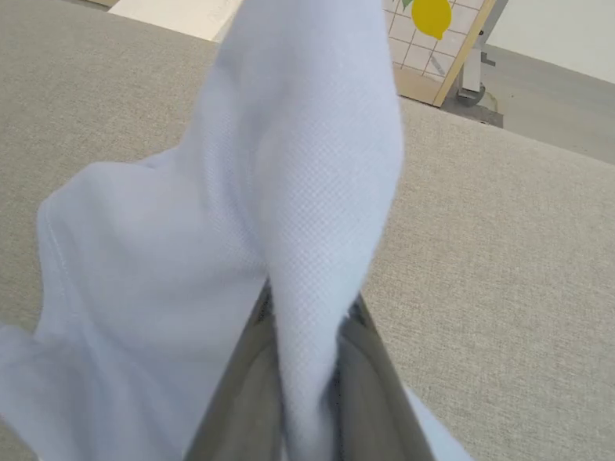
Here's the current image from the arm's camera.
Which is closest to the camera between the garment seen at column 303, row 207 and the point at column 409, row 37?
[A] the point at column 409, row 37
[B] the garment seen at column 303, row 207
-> [B]
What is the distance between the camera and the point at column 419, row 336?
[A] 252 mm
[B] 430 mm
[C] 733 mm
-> [A]
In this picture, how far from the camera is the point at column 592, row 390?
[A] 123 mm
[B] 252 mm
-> [B]
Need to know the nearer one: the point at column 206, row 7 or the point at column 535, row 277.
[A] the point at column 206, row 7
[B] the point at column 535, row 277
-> [B]
